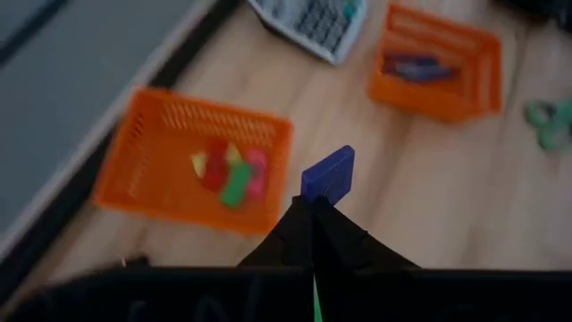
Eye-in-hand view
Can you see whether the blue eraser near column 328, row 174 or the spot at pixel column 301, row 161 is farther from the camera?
the spot at pixel column 301, row 161

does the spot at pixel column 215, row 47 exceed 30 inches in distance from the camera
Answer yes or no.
no

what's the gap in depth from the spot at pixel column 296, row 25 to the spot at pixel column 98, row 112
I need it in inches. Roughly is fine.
approx. 29 inches

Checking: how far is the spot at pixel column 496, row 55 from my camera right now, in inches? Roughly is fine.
approx. 14 inches

